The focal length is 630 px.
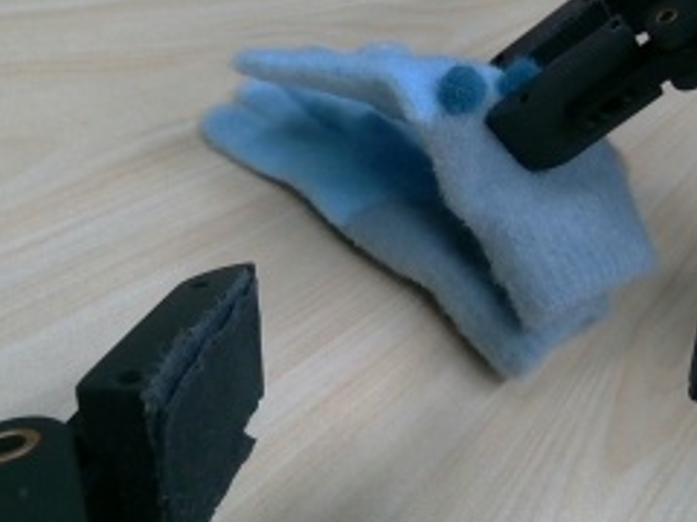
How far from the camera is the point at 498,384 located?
0.172m

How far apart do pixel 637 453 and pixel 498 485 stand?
50mm

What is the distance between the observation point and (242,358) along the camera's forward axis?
0.282 feet

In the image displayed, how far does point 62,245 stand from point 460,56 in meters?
0.201

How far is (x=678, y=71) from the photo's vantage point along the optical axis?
0.135 m

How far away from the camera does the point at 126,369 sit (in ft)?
0.221

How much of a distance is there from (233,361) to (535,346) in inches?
4.06

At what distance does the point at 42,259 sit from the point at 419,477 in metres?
0.101

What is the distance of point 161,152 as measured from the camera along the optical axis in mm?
188

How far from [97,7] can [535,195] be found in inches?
6.35

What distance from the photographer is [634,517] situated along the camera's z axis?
157 millimetres

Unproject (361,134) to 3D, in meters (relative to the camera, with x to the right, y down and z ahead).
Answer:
(0.005, -0.040, 0.201)

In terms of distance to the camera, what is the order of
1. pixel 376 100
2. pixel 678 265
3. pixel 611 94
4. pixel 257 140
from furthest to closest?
pixel 678 265
pixel 257 140
pixel 376 100
pixel 611 94

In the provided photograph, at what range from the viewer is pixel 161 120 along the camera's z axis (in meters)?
0.197

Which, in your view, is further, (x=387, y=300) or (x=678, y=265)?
(x=678, y=265)

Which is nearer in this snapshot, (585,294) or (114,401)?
(114,401)

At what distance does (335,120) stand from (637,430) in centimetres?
13.3

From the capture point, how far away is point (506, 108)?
150mm

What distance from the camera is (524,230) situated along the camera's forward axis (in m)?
0.154

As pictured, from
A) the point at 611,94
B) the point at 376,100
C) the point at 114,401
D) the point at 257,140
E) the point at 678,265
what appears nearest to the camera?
the point at 114,401

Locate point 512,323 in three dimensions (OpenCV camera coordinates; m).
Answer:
(0.044, 0.017, 0.163)

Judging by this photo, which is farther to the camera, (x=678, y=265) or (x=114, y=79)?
(x=678, y=265)

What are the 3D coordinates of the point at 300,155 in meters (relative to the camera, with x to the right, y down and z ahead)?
(-0.014, -0.032, 0.193)
